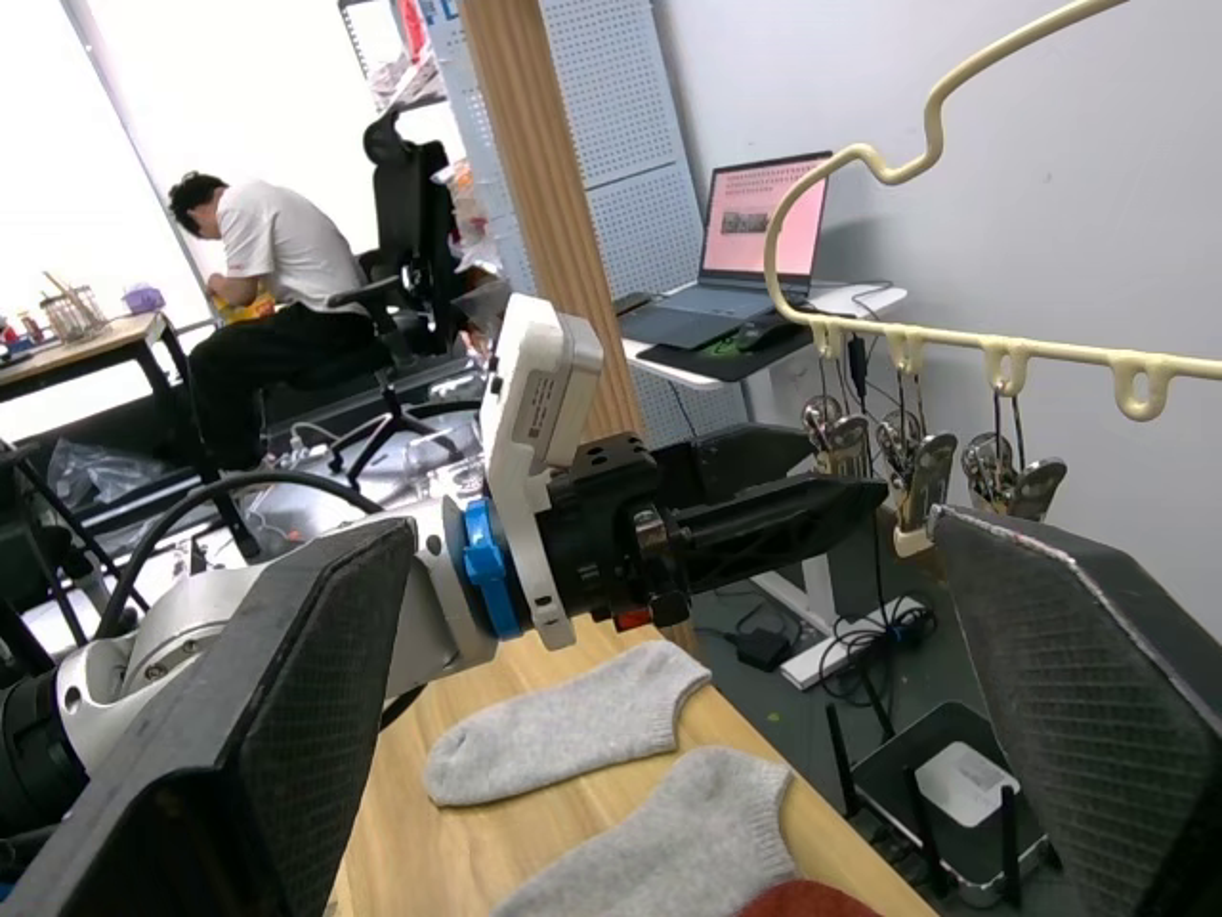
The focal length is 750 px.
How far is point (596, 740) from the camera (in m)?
0.46
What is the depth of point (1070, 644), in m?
0.07
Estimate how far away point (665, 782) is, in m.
0.41
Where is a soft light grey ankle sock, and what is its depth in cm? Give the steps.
Position in the image: (613, 715)
Edges: (428, 791), (709, 676)
Span in pixels = √((709 − 428)² + (791 − 676)²) = 304 px
Actual span ≈ 19.2 cm
Depth = focal length × actual span / span in pixels = 750 × 19.2 / 304 = 47.4 cm
